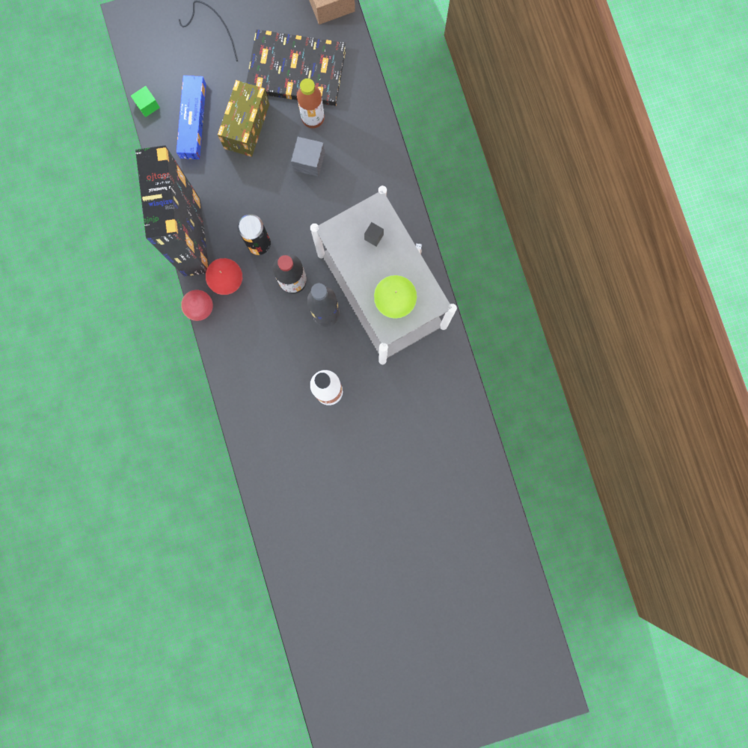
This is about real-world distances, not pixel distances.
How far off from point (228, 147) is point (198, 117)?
9.1 cm

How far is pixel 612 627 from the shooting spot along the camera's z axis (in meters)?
2.325

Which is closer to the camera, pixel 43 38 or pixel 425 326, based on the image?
pixel 425 326

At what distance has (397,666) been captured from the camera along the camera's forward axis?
170.9cm

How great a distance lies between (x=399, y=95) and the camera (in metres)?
2.505

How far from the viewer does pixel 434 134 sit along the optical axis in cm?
249.1

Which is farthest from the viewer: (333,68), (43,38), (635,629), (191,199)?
(43,38)

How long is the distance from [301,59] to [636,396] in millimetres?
1060

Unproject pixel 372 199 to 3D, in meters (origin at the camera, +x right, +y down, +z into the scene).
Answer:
(-0.004, -0.345, 1.611)

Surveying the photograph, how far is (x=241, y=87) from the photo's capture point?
1.771 meters

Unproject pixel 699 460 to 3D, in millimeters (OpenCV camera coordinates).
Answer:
(620, 165, 1554)

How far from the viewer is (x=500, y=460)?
175.8 centimetres

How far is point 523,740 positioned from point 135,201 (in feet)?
6.344

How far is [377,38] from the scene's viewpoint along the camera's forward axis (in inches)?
99.44

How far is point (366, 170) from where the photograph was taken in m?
1.831

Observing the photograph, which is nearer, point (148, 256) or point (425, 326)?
point (425, 326)

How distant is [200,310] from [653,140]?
948 mm
